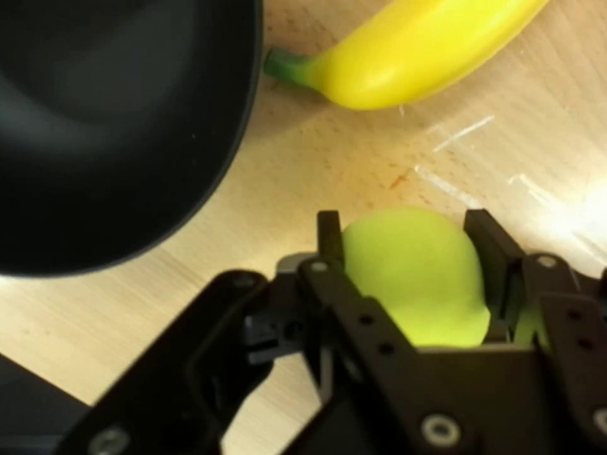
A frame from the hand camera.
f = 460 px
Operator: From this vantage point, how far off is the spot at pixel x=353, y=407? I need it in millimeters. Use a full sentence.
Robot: The range from the camera to the spot at pixel x=353, y=407 is 79 mm.
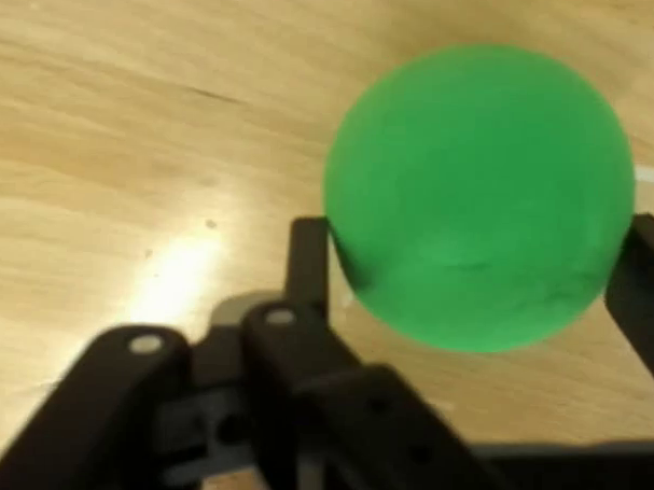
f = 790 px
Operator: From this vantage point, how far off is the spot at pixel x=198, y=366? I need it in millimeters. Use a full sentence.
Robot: The range from the camera to the spot at pixel x=198, y=366 is 119 mm.
